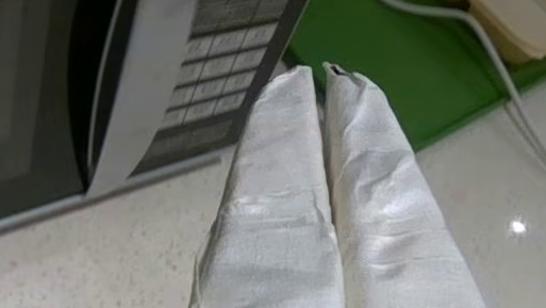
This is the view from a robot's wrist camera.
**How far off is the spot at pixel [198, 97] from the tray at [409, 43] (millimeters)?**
374

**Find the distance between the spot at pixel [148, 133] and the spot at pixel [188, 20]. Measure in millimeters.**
80

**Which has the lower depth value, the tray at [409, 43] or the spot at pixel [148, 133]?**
spot at pixel [148, 133]

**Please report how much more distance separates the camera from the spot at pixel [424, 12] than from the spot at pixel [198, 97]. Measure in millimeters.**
337

